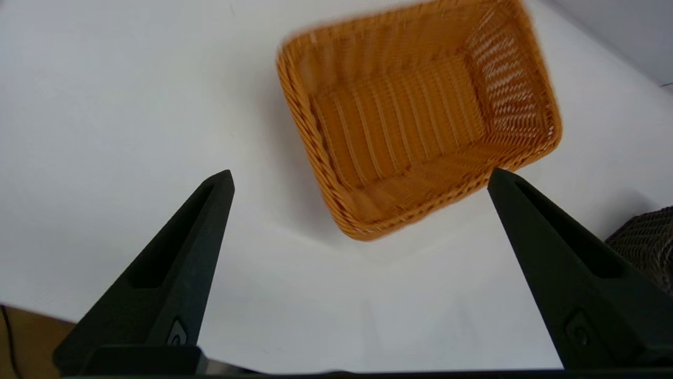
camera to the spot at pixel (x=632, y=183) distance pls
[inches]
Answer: 21.5 inches
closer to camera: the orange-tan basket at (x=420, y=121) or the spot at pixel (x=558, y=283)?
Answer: the spot at pixel (x=558, y=283)
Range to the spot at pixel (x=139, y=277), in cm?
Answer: 7.7 centimeters
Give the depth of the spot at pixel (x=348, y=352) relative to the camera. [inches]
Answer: 15.5 inches
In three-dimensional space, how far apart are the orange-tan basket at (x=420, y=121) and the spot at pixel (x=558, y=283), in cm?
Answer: 35.7 centimeters
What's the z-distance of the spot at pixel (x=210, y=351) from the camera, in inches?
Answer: 13.7 inches
